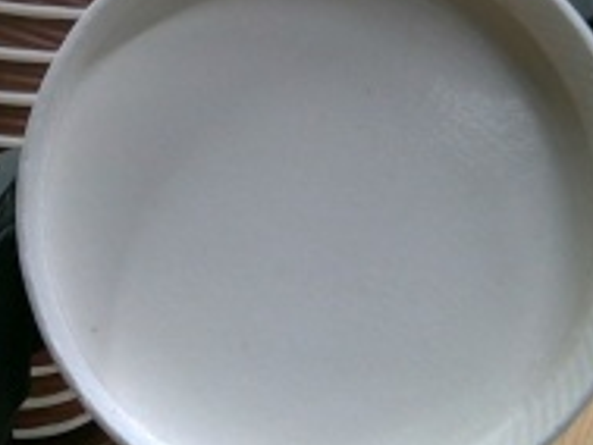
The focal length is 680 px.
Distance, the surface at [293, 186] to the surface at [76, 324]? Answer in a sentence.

The estimated distance from the surface at [76, 324] to the surface at [293, 186] is 3.1 cm.

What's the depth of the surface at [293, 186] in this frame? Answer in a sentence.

The picture puts the surface at [293, 186] at a depth of 8.6 cm.

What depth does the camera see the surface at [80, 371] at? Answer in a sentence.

The estimated depth of the surface at [80, 371] from the camera is 7.2 cm.

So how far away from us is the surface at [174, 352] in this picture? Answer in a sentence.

From the viewpoint of this photo, the surface at [174, 352] is 8.4 cm away.

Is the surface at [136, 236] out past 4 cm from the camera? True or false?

True

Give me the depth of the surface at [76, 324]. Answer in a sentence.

The depth of the surface at [76, 324] is 8.0 cm.

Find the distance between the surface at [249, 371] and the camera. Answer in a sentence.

The surface at [249, 371] sits 8.5 cm from the camera.

